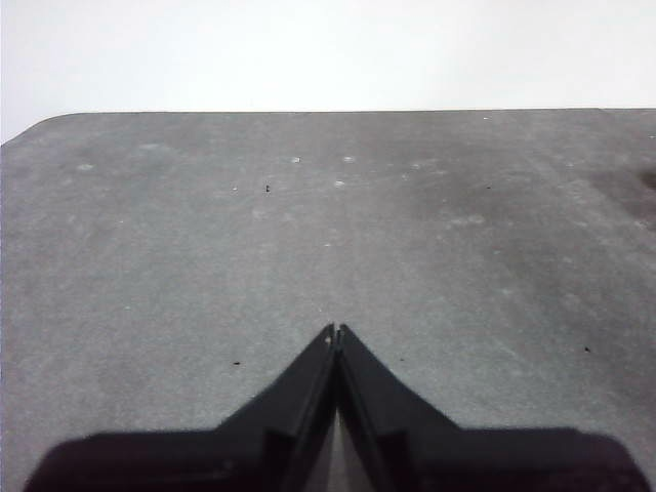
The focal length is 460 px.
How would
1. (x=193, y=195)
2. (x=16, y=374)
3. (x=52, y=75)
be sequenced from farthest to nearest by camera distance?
(x=52, y=75)
(x=193, y=195)
(x=16, y=374)

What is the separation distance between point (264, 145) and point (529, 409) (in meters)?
0.448

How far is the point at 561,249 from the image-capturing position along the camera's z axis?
392mm

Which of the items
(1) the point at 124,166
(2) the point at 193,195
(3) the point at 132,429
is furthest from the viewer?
(1) the point at 124,166

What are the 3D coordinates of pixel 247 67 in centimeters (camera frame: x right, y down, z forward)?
(-12.8, -26.1, 67.8)

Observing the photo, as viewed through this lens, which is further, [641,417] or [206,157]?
[206,157]

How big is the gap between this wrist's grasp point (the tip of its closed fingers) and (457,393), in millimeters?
158

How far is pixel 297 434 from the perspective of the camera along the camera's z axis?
7.8 cm

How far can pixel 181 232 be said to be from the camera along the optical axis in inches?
16.08

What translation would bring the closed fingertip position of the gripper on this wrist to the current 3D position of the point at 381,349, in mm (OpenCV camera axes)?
(29, 37, 159)

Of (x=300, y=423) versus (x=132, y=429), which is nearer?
(x=300, y=423)

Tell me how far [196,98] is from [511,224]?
0.501 m

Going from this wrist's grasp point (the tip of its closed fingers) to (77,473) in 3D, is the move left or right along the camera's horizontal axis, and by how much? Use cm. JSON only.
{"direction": "left", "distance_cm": 2.9}

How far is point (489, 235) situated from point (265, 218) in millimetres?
202

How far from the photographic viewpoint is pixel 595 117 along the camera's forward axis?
0.693m

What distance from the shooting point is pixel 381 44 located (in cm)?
67.1

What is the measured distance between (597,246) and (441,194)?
150 mm

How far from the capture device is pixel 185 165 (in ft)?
1.748

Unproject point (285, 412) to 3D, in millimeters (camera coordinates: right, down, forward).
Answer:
(-9, 30, 85)

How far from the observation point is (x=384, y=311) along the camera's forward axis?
321 millimetres

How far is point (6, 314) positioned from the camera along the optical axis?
0.314 metres

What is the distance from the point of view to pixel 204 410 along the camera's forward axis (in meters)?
0.251

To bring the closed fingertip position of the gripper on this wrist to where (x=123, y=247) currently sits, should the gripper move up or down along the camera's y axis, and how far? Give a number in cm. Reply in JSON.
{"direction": "up", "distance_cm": 2.6}

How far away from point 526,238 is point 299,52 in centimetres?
43.7

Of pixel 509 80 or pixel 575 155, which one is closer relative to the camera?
pixel 575 155

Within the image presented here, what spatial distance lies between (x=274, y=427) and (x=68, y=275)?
333 mm

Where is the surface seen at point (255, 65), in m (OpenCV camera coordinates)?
(-0.116, -0.264, 0.678)
